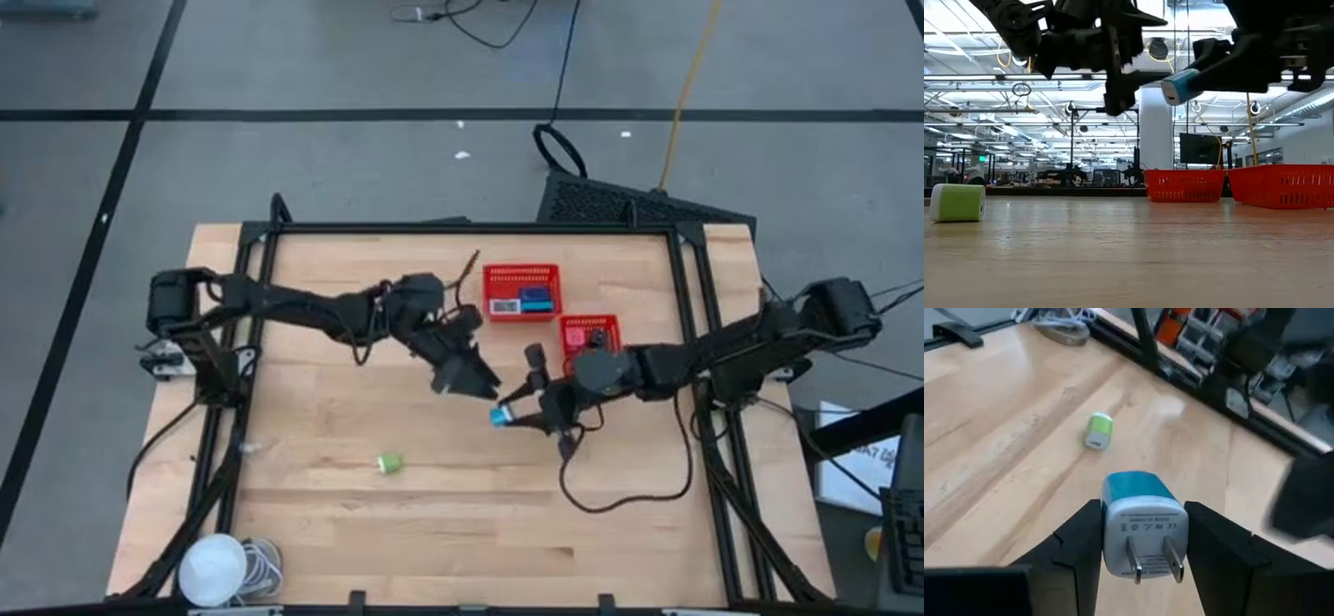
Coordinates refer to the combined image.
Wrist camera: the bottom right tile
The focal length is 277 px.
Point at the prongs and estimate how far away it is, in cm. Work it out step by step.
Pixel: (1172, 557)
Opposite edges: (1163, 540), (1182, 578)
Apparent size = sqrt((1182 - 1163)^2 + (578 - 540)^2) = 42 px
True size: about 1.3 cm
Depth = focal length * true size / apparent size = 277 * 1.3 / 42 = 8.6 cm
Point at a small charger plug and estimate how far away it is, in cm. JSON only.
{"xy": [1141, 521], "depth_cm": 9.1}
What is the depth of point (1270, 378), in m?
1.914
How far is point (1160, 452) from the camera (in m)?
0.379
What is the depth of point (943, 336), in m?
0.363
